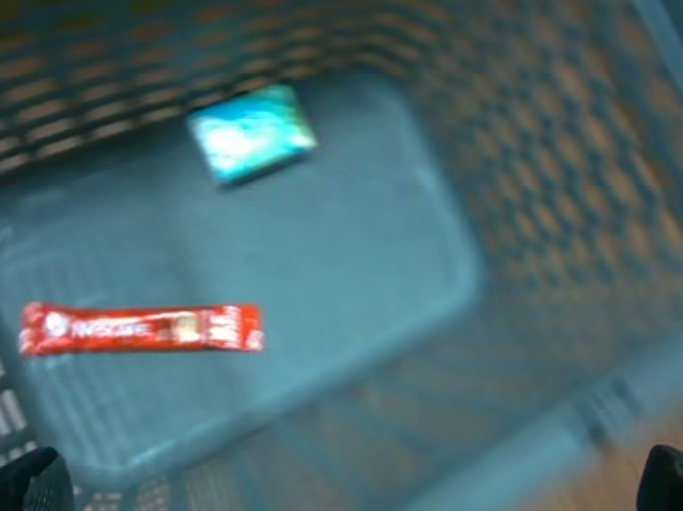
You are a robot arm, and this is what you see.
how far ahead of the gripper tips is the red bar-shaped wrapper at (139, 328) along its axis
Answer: Along the gripper's pointing direction, the red bar-shaped wrapper at (139, 328) lies ahead of the fingertips by 0.270 meters.
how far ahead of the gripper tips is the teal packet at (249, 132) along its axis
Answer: Along the gripper's pointing direction, the teal packet at (249, 132) lies ahead of the fingertips by 0.352 meters.
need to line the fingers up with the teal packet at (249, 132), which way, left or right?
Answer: Relative to the gripper, the teal packet at (249, 132) is on the left.
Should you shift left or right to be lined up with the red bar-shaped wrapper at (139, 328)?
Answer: Relative to my fingers, the red bar-shaped wrapper at (139, 328) is on my left.
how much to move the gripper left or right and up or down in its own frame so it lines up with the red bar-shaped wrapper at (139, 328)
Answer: The sideways and vertical offset from the gripper's axis to the red bar-shaped wrapper at (139, 328) is 0.152 meters to the left and 0.134 meters down.
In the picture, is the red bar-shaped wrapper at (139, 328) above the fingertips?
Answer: Yes.
